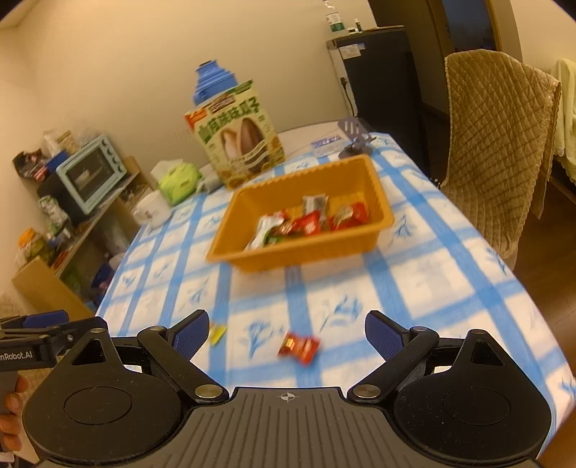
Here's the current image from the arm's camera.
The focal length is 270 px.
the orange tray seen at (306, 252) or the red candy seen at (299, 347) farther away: orange tray
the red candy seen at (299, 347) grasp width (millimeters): 29
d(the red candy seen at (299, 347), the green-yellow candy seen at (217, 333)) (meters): 0.135
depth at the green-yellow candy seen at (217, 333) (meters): 0.364
